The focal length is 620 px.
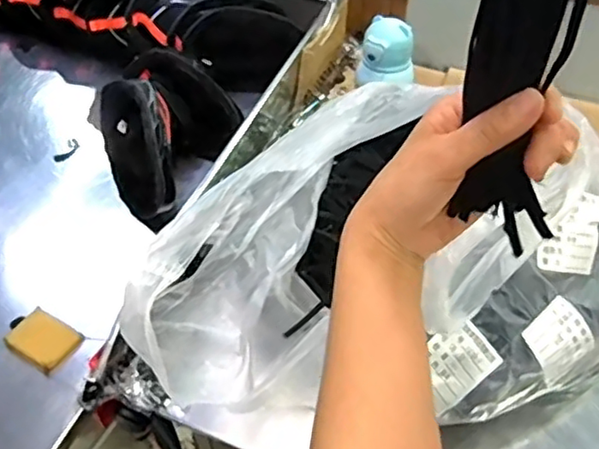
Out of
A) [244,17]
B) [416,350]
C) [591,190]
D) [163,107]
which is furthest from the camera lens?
[244,17]

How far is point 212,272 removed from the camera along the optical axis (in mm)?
584

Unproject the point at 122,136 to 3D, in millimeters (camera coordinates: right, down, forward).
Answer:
(-250, -124, 875)

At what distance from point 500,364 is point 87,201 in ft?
1.909

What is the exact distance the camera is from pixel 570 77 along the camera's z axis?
0.973 metres

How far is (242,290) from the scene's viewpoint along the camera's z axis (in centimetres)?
58.6

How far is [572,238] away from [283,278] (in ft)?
0.904

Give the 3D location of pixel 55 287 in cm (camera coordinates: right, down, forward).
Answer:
(-29.6, 7.6, 75.2)

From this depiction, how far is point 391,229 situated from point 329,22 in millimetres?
704

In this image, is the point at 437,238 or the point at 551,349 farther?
the point at 551,349

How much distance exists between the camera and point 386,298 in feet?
1.133

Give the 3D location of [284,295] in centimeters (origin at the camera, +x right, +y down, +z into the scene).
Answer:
(-1.5, 6.7, 59.0)

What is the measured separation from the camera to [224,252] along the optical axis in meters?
0.589

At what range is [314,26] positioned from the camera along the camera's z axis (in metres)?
0.966

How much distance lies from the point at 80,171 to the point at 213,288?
41.3 cm

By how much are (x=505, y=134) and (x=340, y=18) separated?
0.783m

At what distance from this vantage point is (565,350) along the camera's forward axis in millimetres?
563

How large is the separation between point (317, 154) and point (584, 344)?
30.6 centimetres

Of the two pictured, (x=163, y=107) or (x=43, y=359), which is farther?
(x=163, y=107)

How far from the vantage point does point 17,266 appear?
77.3 centimetres

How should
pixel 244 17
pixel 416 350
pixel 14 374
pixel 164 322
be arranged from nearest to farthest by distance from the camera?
pixel 416 350 → pixel 164 322 → pixel 14 374 → pixel 244 17

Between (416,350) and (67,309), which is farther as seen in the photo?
(67,309)

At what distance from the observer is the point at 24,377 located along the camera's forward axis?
659 millimetres
